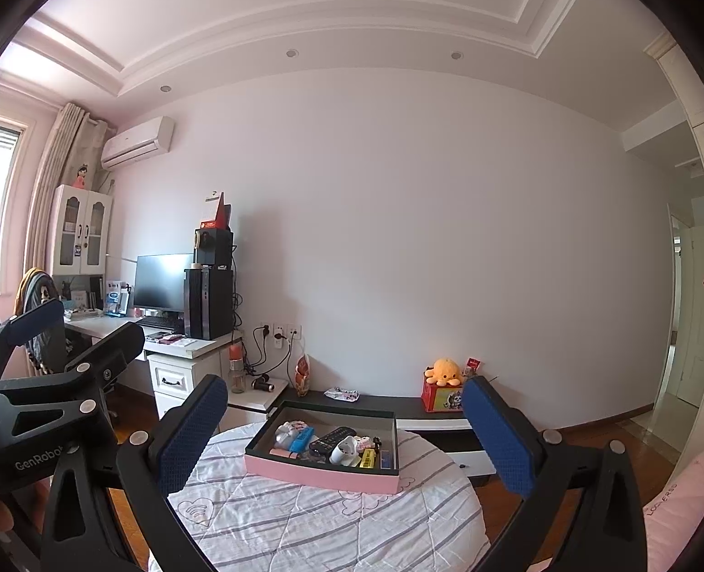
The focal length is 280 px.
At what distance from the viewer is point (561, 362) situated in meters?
1.497

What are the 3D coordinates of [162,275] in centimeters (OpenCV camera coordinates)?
(-122.0, -8.4, 151.9)

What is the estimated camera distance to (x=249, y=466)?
0.423m

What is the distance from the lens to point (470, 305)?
1550 millimetres

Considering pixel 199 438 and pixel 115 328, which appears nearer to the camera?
pixel 199 438

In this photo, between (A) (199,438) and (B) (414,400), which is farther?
(B) (414,400)

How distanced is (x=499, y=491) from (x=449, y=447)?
46.0 centimetres

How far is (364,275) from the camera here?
159.2cm

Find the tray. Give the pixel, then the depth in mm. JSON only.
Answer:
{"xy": [321, 476], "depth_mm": 409}

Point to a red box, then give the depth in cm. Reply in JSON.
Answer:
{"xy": [441, 397], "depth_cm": 134.5}

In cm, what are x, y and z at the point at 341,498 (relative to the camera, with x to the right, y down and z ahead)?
(-1.4, 36.3, 38.2)

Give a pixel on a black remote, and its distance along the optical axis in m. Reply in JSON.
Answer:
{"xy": [332, 440], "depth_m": 0.524}

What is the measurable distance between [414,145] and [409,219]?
1.633 ft

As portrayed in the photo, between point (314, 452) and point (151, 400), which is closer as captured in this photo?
point (314, 452)

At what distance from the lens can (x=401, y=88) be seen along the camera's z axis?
1577 millimetres

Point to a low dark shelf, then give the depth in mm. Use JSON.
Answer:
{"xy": [393, 404], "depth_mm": 1461}

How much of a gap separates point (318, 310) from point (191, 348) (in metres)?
0.746

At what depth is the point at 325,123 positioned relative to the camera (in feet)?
5.299

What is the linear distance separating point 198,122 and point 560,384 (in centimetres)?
332.3

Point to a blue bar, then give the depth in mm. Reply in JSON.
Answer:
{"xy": [300, 439], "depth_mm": 511}

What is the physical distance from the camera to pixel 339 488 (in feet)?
1.331

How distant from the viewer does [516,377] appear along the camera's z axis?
60.00 inches
